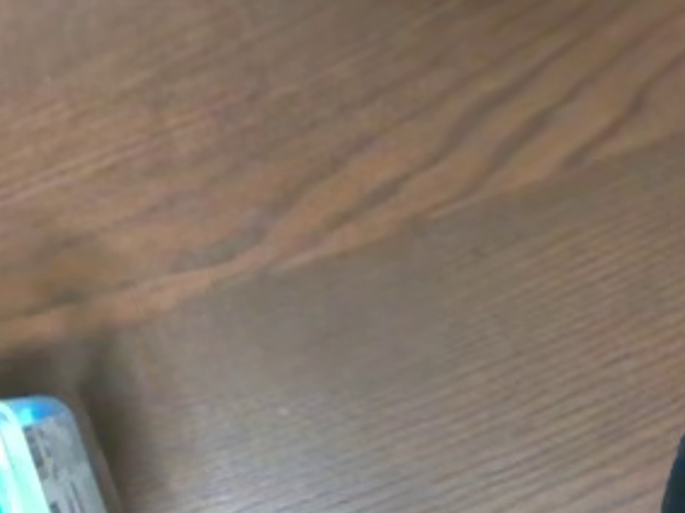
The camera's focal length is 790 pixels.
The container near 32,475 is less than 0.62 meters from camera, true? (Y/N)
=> Y.
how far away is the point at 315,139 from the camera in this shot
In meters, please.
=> Roughly 0.376 meters from the viewpoint.
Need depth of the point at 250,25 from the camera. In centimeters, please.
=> The depth is 38.2 centimeters.
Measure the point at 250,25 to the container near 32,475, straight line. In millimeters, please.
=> It comes to 228 millimeters.
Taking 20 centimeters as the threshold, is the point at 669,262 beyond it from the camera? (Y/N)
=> Y.
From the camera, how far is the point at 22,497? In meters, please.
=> The point at 22,497 sits about 0.302 meters away.
